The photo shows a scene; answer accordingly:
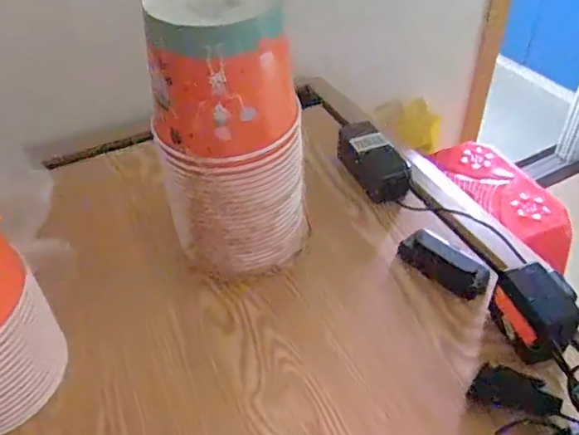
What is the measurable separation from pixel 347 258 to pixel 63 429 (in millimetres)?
365

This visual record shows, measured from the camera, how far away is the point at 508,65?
2395 millimetres

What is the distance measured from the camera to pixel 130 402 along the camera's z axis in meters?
0.550

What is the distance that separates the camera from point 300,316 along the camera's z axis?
62.3cm

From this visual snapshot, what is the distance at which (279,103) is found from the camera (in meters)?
0.564

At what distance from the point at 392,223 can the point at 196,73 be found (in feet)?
1.117

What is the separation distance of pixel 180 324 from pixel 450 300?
12.13 inches

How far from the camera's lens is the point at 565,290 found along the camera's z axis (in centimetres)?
55.2

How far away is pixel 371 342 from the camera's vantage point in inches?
23.66

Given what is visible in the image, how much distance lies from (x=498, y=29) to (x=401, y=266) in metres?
0.937

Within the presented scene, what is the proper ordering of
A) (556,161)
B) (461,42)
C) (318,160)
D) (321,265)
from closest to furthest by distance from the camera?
(321,265) → (318,160) → (461,42) → (556,161)

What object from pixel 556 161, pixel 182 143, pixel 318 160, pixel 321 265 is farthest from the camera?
pixel 556 161

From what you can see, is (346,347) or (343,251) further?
(343,251)

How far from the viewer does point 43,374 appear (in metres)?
0.552

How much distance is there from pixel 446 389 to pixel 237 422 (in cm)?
20.9

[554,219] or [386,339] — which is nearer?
[386,339]

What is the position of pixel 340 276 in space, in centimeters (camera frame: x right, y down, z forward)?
(6.2, 7.1, 66.9)

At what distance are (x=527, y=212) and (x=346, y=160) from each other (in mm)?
407

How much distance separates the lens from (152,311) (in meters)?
0.645

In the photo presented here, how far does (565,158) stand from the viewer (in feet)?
6.931

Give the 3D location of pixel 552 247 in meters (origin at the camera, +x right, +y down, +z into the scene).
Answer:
(0.473, 0.054, 0.985)

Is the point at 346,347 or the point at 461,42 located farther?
the point at 461,42

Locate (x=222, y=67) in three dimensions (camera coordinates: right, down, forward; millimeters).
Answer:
(-60, -135, 493)
